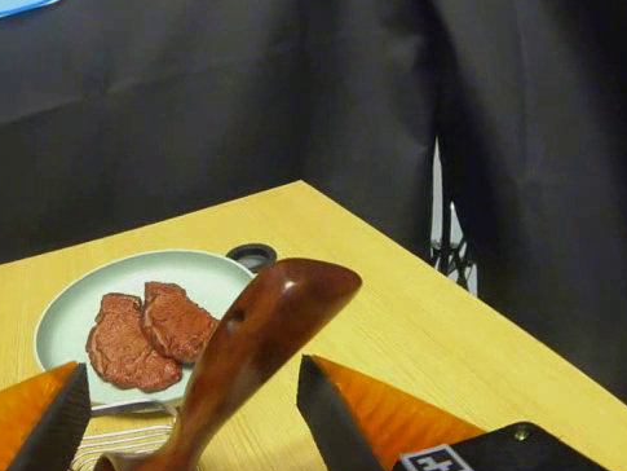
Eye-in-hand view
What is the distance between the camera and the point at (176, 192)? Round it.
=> Approx. 59 centimetres
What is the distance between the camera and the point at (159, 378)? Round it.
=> Approx. 26 centimetres
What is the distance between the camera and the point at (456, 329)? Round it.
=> Approx. 33 centimetres
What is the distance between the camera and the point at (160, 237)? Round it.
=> Approx. 47 centimetres
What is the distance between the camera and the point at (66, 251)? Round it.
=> Approx. 44 centimetres
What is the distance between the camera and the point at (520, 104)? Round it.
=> Approx. 56 centimetres
